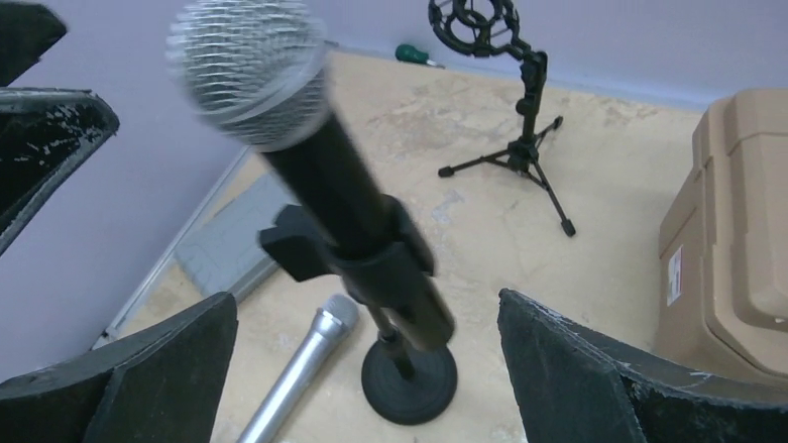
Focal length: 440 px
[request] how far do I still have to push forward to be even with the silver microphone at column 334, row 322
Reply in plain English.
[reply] The fingertips would come level with the silver microphone at column 334, row 322 after a forward move of 0.209 metres.
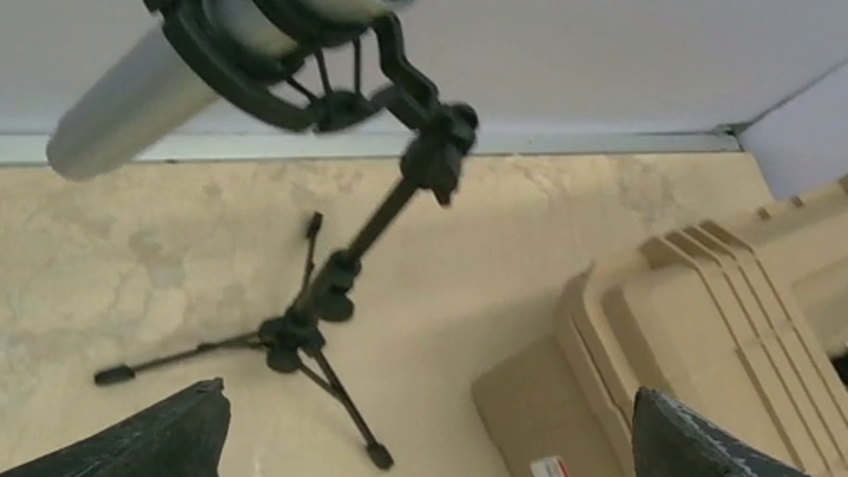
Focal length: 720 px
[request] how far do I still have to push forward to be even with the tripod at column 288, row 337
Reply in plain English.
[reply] The fingertips would come level with the tripod at column 288, row 337 after a forward move of 0.194 metres.
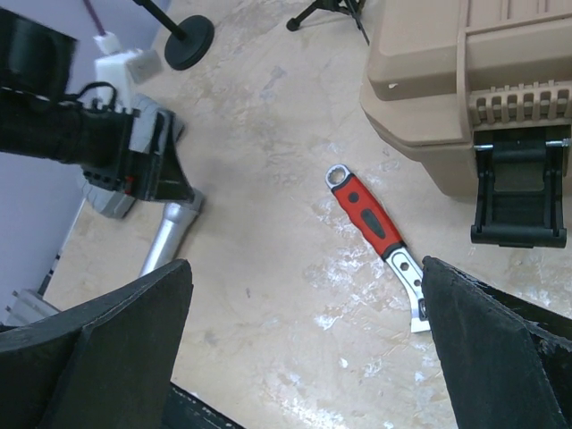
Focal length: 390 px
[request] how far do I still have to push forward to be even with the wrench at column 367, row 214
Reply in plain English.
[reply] The fingertips would come level with the wrench at column 367, row 214 after a forward move of 0.210 metres.
